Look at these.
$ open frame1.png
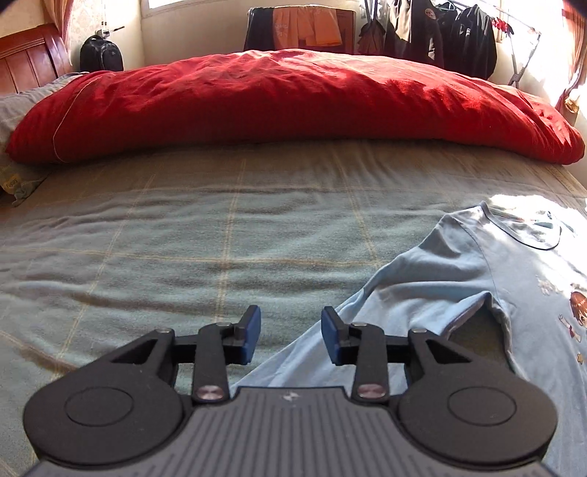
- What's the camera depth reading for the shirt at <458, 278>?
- 25.5 cm
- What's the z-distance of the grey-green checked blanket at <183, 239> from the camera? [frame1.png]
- 30.7 cm
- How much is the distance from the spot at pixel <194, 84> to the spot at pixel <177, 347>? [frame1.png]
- 52.7 cm
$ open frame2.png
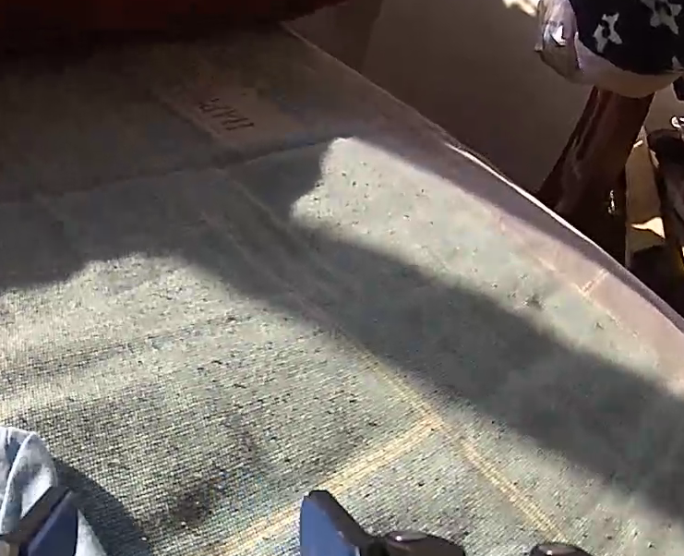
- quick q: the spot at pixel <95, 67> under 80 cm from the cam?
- Yes
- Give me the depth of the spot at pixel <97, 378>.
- 23.0 cm
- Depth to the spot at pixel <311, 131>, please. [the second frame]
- 46.6 cm
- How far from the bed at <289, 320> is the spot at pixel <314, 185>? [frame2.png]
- 12.9 cm
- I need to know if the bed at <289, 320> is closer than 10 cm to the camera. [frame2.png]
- No
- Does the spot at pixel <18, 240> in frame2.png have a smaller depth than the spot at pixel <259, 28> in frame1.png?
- Yes
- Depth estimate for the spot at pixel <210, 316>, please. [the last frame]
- 28.2 cm
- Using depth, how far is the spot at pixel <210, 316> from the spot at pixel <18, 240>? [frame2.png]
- 9.1 cm
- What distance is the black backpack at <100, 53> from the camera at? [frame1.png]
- 87.2 cm
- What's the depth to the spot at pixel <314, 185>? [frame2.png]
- 40.5 cm
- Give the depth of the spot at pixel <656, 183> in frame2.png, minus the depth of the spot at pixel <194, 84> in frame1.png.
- 47.5 cm
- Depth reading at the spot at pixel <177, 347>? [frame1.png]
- 9.4 cm
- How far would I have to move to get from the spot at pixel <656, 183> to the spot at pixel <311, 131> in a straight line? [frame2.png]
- 66.6 cm
